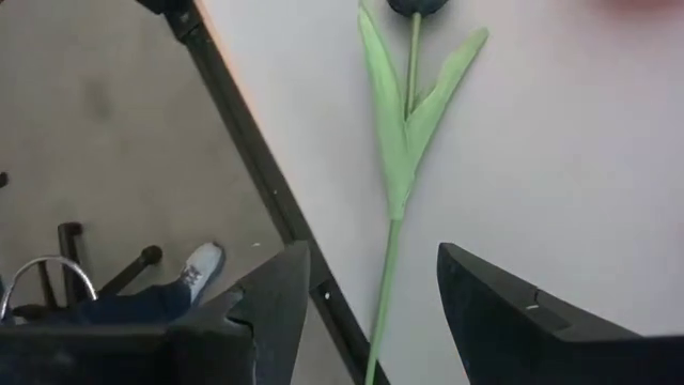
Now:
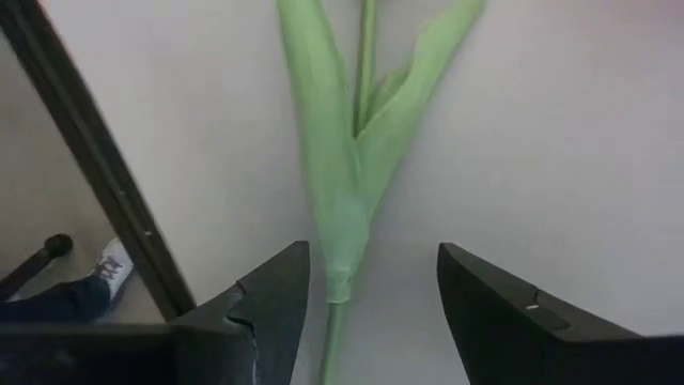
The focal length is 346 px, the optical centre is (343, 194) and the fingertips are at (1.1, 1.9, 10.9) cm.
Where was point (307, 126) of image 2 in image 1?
[380, 111]
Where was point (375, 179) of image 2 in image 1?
[416, 147]
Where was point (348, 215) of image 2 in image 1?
[402, 167]
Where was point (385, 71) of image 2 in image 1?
[424, 83]
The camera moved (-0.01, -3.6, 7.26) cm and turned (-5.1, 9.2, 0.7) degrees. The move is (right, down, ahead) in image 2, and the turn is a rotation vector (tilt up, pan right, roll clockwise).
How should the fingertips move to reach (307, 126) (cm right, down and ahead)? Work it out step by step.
In image 1: (380, 111)
Lens distortion: small
With the camera's turn undone = (380, 111) rotated by (5.1, -9.2, -0.7) degrees = (323, 78)
Disparity in y = 78 − 126 = -48 px
Pixels from centre = 78 − 194 = -116 px
Depth = (focal length × move down − pixels from centre × move ahead) ÷ disparity = (346 × (-3.6) − (-116) × 7.26) ÷ (-48) = (-1245.6 − (-842.16)) ÷ (-48) = -403.44 ÷ (-48) = 8.4 cm
Right of the camera = (x − centre x) × depth ÷ focal length = (307 − 343) × 8.4 ÷ 346 = -0.9 cm
Down from the camera = (y − centre y) × depth ÷ focal length = (126 − 194) × 8.4 ÷ 346 = -1.7 cm
From the fingertips = (right, down, depth) − fingertips = (-0.9, -1.7, 8.4) − (1.1, 1.9, 10.9) = (-2.0, -3.6, -2.5) cm
Between the fingers? no
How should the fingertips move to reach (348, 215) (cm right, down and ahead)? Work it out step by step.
In image 1: (402, 167)
Lens distortion: small
With the camera's turn undone = (402, 167) rotated by (5.1, -9.2, -0.7) degrees = (346, 136)
Disparity in y = 136 − 215 = -79 px
Pixels from centre = 136 − 194 = -58 px
Depth = (focal length × move down − pixels from centre × move ahead) ÷ disparity = (346 × (-3.6) − (-58) × 7.26) ÷ (-79) = (-1245.6 − (-421.08)) ÷ (-79) = -824.52 ÷ (-79) = 10.4 cm
Right of the camera = (x − centre x) × depth ÷ focal length = (348 − 343) × 10.4 ÷ 346 = 0.2 cm
Down from the camera = (y − centre y) × depth ÷ focal length = (215 − 194) × 10.4 ÷ 346 = 0.6 cm
From the fingertips = (right, down, depth) − fingertips = (0.2, 0.6, 10.4) − (1.1, 1.9, 10.9) = (-0.9, -1.3, -0.5) cm
Between the fingers? maybe
